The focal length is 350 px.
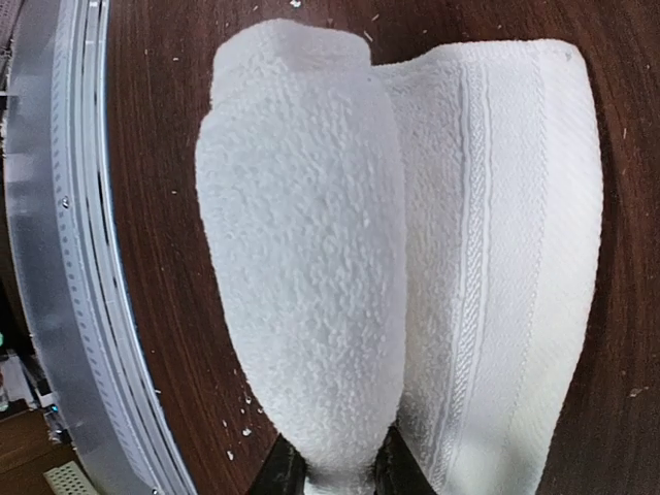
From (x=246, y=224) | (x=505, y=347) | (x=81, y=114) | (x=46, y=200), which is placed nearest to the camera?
(x=246, y=224)

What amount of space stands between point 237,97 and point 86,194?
221 millimetres

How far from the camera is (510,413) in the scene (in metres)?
0.082

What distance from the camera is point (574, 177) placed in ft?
0.222

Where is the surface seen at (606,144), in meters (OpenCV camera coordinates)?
(0.068, -0.025, 0.066)

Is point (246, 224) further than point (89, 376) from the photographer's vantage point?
No

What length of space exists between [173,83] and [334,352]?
5.66 inches

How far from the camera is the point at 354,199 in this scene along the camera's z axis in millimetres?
60

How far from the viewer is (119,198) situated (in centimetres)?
18.1

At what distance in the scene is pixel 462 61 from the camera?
0.248 feet

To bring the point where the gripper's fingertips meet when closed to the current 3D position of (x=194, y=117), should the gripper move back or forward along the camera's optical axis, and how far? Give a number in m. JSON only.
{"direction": "forward", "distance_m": 0.044}

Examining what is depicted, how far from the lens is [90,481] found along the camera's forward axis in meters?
0.479

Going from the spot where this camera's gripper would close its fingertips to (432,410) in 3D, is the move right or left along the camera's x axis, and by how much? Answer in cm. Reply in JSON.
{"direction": "right", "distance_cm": 2.7}

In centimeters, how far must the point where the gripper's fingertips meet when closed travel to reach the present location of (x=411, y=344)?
3.3

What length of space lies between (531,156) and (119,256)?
0.219 m

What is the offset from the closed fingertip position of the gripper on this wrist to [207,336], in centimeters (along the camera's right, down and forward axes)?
(-6.2, -1.1, 6.2)

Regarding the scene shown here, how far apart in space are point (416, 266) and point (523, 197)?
0.033m

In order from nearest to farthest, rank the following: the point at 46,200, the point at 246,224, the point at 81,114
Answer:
the point at 246,224 < the point at 81,114 < the point at 46,200

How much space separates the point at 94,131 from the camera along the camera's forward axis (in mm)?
191

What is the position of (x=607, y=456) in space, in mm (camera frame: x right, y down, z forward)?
(87, 67, 73)

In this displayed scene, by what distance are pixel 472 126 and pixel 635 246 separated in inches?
2.10

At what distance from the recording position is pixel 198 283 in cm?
15.0

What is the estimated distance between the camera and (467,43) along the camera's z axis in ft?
0.245

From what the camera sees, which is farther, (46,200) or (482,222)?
(46,200)

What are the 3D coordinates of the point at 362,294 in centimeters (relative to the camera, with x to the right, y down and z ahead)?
(0.5, 0.9, 6.4)

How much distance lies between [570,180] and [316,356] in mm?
70

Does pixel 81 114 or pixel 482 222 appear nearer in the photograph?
pixel 482 222
